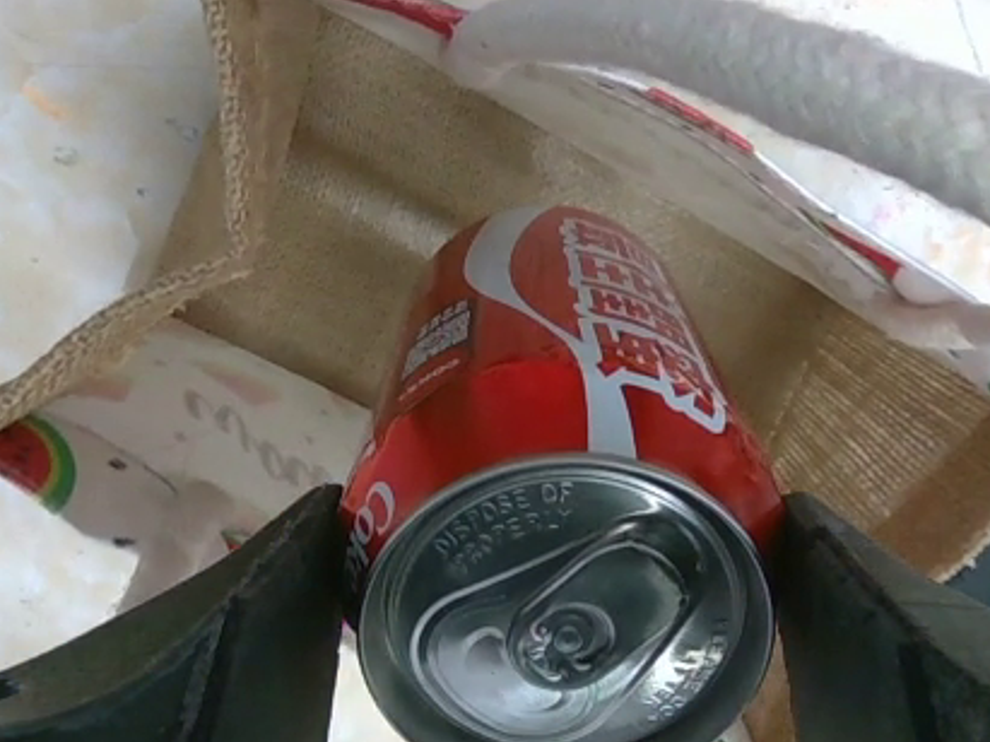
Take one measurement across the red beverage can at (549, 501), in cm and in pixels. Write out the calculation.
Physical size ≈ 6.1 cm
Opposite edges: (343, 501), (781, 501)
Apparent size = 781 - 343 = 438 px
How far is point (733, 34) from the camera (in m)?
0.086
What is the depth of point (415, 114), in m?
0.309
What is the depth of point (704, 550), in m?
0.119
